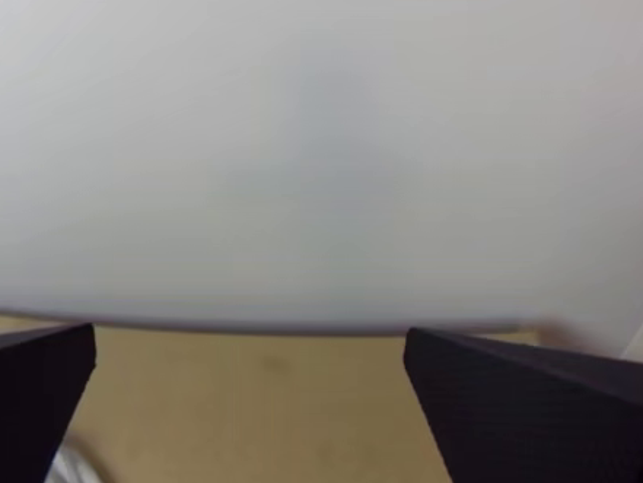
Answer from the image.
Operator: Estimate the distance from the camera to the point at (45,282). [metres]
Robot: Roughly 0.545 m
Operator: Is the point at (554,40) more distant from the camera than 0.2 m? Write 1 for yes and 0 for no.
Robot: 1
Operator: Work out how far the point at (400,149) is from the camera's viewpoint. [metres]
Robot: Roughly 0.456 m
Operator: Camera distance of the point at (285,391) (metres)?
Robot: Roughly 0.504 m
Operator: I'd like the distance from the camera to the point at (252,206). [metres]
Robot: Roughly 0.489 m
